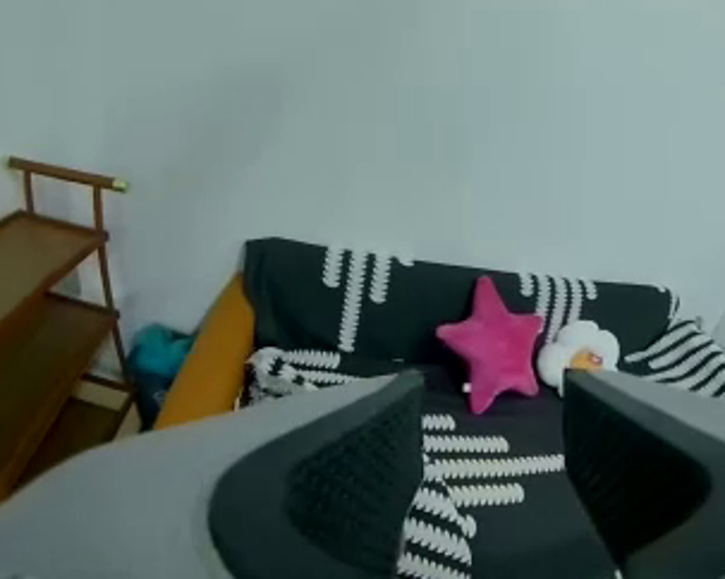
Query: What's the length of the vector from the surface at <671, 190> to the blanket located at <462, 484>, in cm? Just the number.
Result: 116.5
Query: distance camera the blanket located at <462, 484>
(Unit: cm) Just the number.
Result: 76.9
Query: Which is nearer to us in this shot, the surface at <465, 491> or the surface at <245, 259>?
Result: surface at <465, 491>
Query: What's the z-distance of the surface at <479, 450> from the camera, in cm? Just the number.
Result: 84.4
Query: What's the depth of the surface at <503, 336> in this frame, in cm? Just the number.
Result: 95.8
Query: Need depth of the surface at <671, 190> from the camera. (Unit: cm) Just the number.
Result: 92.5
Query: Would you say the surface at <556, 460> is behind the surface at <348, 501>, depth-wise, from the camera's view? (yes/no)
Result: yes
